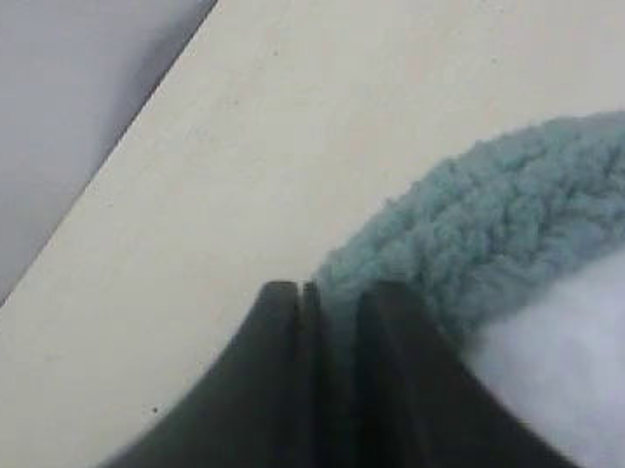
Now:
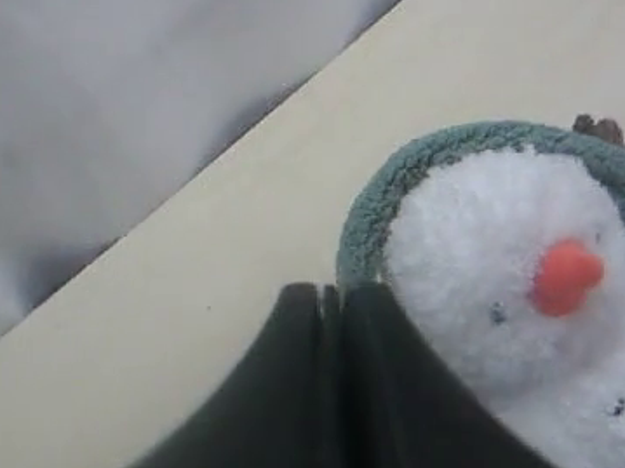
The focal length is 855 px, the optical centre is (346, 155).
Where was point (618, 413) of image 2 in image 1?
out of view
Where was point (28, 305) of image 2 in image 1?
out of view
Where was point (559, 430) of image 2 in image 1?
out of view
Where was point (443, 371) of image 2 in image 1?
on the gripper
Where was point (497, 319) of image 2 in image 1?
out of view
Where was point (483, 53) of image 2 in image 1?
out of view
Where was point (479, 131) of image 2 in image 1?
out of view
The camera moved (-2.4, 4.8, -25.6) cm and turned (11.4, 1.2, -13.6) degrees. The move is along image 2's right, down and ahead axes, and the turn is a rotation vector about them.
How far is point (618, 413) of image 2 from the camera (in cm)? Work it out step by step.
Same point in image 1: out of view, so can't triangulate
Depth ~ 36.0 cm
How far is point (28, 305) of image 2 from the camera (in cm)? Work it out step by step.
Same point in image 1: out of view, so can't triangulate
Depth ~ 63.0 cm
